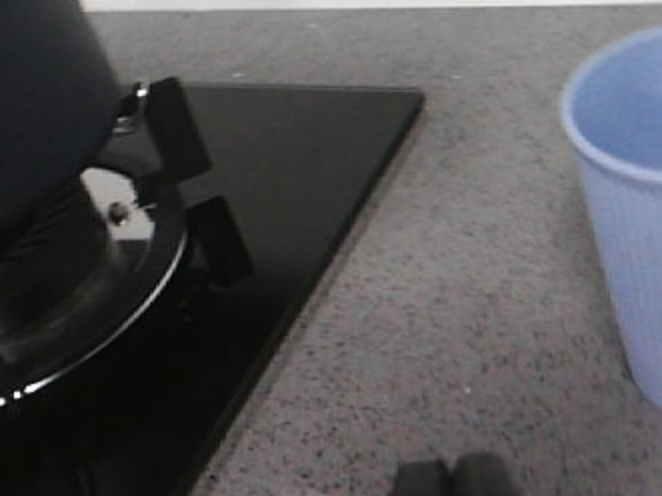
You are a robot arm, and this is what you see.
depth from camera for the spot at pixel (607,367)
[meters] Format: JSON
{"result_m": 0.341}
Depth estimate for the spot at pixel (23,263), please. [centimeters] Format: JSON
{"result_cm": 40.5}
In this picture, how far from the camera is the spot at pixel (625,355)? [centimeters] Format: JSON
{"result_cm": 34.3}
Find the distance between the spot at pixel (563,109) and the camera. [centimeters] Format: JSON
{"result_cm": 27.5}
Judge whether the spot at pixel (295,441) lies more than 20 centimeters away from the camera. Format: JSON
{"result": true}
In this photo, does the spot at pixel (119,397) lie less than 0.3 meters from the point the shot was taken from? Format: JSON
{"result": false}
